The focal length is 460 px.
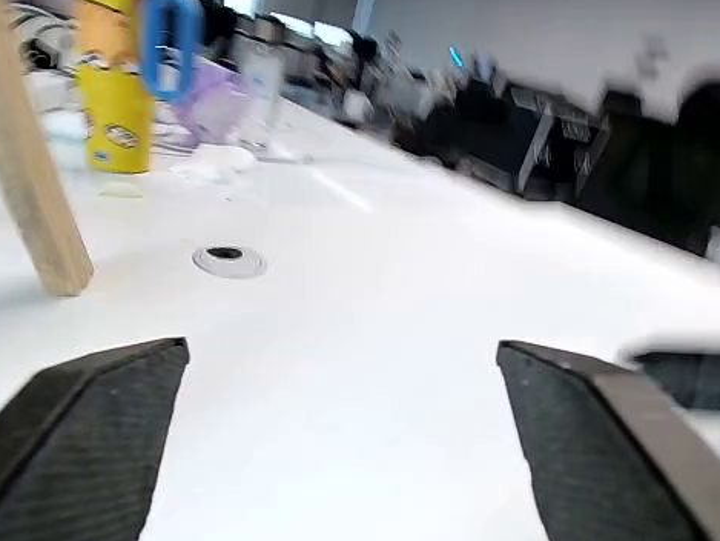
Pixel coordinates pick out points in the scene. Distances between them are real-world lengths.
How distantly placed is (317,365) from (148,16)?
408 millimetres

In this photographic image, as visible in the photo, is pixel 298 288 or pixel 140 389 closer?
pixel 140 389

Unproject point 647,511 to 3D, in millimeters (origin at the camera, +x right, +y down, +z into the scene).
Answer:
(34, 28, 54)

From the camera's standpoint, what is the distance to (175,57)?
1.612 feet

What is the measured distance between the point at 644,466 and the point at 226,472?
17.4cm

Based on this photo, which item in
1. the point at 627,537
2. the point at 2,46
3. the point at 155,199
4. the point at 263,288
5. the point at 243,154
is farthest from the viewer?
the point at 243,154

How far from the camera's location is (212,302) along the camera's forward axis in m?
0.32

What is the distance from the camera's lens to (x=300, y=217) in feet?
1.72

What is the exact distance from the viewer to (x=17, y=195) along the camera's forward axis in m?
0.24

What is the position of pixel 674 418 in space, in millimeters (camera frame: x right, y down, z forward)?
(41, 20, 62)

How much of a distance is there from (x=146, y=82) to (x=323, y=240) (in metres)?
0.25

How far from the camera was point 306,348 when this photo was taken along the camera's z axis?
0.29 m

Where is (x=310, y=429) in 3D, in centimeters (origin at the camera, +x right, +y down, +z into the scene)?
(-2.4, 7.9, 22.2)

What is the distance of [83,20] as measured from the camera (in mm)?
469

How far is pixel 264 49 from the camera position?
0.72m

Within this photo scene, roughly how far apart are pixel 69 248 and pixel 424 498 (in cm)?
24.5

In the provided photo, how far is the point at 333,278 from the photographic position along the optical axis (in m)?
0.40

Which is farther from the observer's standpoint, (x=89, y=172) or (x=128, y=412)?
(x=89, y=172)

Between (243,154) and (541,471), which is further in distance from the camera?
(243,154)

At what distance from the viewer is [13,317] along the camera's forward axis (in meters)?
0.25

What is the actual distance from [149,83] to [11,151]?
11.85 inches

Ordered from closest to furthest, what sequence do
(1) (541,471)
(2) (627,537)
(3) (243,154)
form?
(2) (627,537)
(1) (541,471)
(3) (243,154)

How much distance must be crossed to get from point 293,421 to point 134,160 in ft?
1.41
